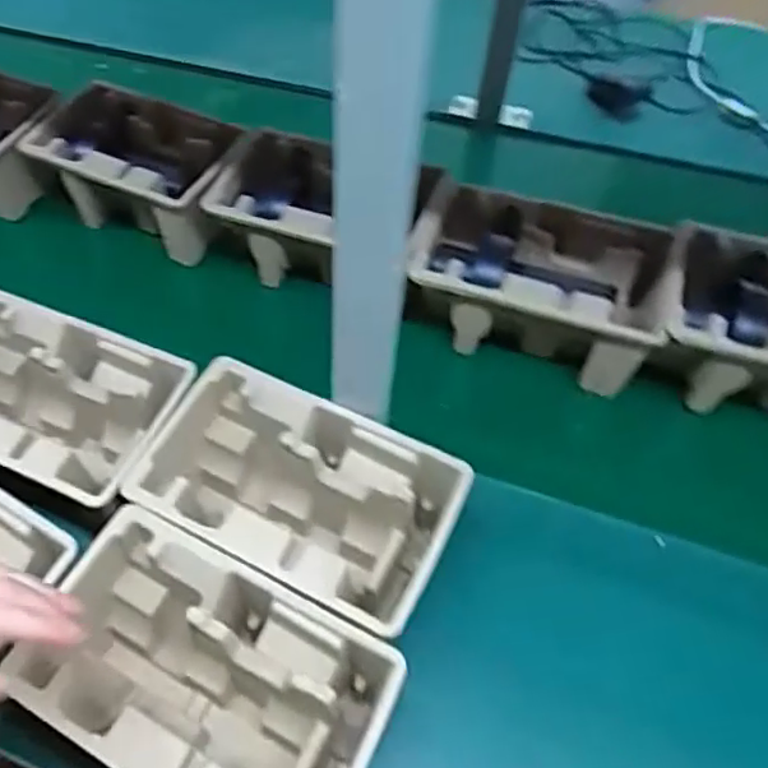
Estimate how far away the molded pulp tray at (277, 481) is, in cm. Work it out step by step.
Opposite edges: (165, 421), (438, 559)
Real span ≈ 23.8 cm
Span in the image = √((438 − 165)² + (559 − 421)²) = 306 px
Focal length ≈ 730 px
Depth = focal length × real span ÷ span in the image = 730 × 23.8 ÷ 306 = 56.8 cm
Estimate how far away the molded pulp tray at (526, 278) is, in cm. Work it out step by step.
Opposite edges: (408, 275), (664, 331)
Real span ≈ 25.5 cm
Span in the image = √((664 − 408)² + (331 − 275)²) = 262 px
Depth = focal length × real span ÷ span in the image = 730 × 25.5 ÷ 262 = 71.0 cm
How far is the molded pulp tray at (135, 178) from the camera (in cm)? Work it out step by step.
Opposite edges: (21, 146), (202, 212)
Real span ≈ 22.2 cm
Span in the image = √((202 − 21)² + (212 − 146)²) = 193 px
Depth = focal length × real span ÷ span in the image = 730 × 22.2 ÷ 193 = 84.0 cm
